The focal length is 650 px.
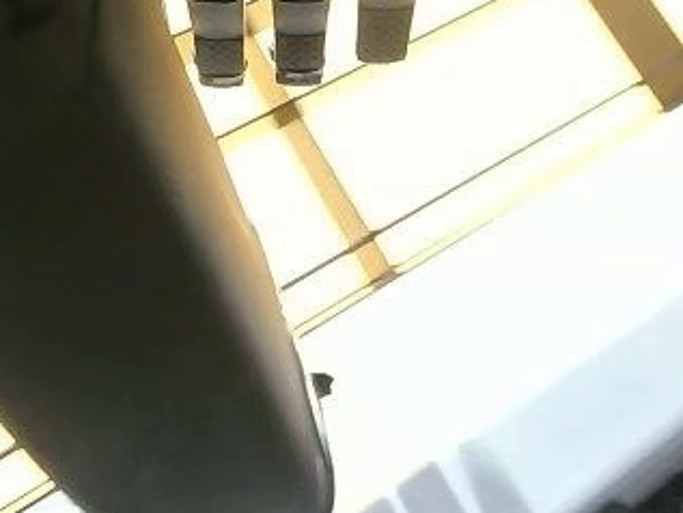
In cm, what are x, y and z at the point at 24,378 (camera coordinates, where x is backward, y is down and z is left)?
(-6.3, 1.2, 3.1)

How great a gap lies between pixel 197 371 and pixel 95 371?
0.42 inches

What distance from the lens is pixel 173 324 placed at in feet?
0.212

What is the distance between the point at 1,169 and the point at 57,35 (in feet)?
0.037

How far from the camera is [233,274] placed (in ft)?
0.223

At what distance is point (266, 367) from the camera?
0.255ft

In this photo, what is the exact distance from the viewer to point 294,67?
0.187m

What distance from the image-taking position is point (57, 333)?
6.0 cm

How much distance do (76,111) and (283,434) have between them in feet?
0.170

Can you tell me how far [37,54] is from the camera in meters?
0.045

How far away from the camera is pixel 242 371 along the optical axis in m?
0.074

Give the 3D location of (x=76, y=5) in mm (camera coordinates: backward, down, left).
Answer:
(-46, -19, 20)

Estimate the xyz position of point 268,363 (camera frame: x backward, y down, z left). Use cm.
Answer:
(-7.8, 1.2, 0.9)

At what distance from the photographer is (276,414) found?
0.271ft

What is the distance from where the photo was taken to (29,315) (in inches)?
2.27

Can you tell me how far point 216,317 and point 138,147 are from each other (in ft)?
0.070
